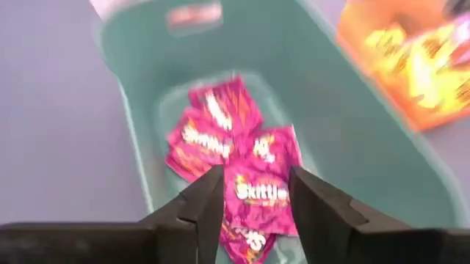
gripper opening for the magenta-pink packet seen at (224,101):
6.1cm
